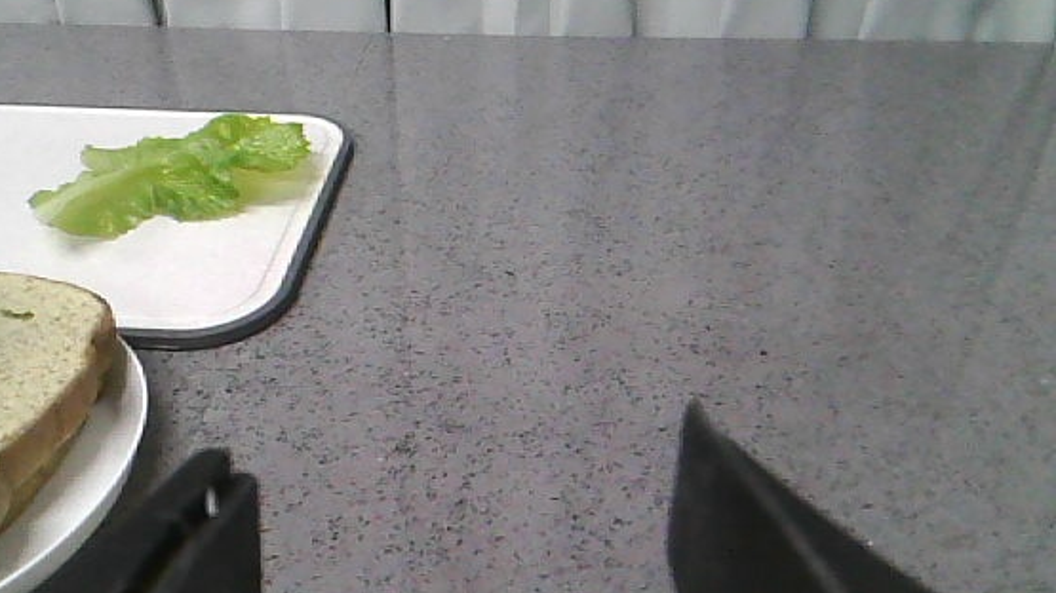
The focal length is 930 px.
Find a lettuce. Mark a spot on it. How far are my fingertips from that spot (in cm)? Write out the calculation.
Where the fingertips would meet: at (465, 510), depth ≈ 11.7 cm
Lettuce: at (187, 179), depth ≈ 51.7 cm
Forward = object depth − fingertip depth = 51.7 − 11.7 = 40.0 cm
Right of the fingertips ≈ -14.3 cm
Down from the fingertips ≈ -7.3 cm
Straight-line distance = √(forward² + right² + down²) = √(40.0² + (-14.3)² + (-7.3)²) = 43.1 cm
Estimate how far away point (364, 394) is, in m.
0.398
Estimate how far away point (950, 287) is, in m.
0.462
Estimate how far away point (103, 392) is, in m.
0.385
